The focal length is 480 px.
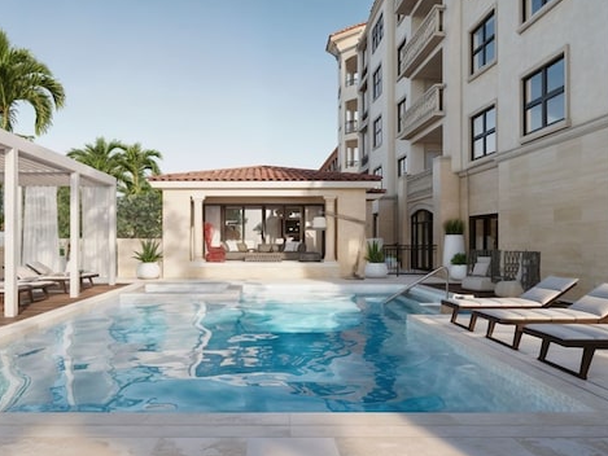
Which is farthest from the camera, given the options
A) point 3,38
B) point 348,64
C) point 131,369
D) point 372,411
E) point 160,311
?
point 348,64

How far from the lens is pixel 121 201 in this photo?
21207 mm

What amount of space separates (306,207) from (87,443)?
21.2 m

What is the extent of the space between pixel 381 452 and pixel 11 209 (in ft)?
28.7

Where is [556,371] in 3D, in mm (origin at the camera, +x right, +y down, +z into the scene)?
(2916, 1667, 5779)

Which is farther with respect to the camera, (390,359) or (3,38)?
(3,38)

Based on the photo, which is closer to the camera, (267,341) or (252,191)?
(267,341)

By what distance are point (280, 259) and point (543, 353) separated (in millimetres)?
14844

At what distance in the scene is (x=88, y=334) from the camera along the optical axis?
9.05 m

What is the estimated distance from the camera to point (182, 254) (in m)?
18.5

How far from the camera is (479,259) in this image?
49.5 feet

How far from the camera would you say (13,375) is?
6.23 metres

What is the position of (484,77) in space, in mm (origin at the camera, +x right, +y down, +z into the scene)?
(6487, -5473, 18068)

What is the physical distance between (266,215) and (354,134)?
55.4 ft

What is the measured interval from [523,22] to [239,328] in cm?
1280

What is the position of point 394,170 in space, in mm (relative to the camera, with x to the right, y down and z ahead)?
(5189, -3326, 28232)

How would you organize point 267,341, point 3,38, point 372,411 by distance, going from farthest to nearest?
1. point 3,38
2. point 267,341
3. point 372,411

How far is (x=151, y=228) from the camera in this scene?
2120 cm

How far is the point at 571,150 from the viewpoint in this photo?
12.8m

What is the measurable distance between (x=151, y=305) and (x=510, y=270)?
10208mm

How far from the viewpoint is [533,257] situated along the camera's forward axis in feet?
42.7

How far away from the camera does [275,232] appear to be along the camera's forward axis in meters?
24.6

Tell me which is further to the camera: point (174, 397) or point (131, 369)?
point (131, 369)
